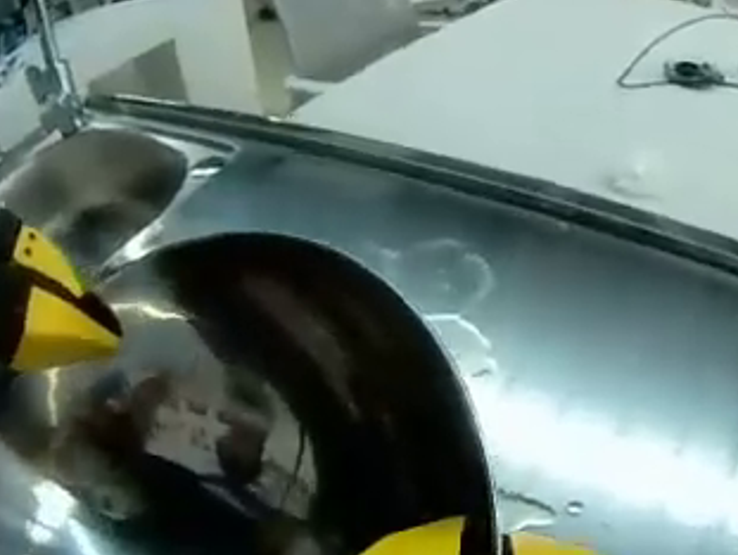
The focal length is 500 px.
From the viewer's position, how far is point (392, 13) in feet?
4.368

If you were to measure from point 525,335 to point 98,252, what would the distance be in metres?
0.348

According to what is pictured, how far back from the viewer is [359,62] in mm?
1289

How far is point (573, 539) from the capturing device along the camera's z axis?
170 mm

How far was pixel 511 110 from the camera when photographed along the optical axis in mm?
544

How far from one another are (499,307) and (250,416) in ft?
0.504

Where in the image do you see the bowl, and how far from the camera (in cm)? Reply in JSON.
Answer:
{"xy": [195, 480], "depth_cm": 16.8}

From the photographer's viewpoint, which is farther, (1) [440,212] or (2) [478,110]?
(2) [478,110]

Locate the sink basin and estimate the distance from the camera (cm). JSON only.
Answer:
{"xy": [74, 183], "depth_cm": 50.8}

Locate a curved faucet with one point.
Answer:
[53,36]

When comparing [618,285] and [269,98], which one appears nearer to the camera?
[618,285]

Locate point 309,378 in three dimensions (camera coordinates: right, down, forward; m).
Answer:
(-0.020, 0.033, 0.163)

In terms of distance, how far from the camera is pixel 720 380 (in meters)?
0.205

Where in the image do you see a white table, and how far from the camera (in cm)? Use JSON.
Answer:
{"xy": [672, 100], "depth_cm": 53.8}

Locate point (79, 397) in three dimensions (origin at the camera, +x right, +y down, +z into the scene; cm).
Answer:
(-11.8, 4.5, 17.2)

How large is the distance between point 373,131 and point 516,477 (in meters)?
0.422

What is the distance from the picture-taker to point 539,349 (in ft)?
0.798

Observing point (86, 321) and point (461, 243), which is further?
point (461, 243)

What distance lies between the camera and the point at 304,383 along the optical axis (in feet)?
0.540

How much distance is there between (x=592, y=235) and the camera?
0.300 meters

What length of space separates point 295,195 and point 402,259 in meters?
0.119
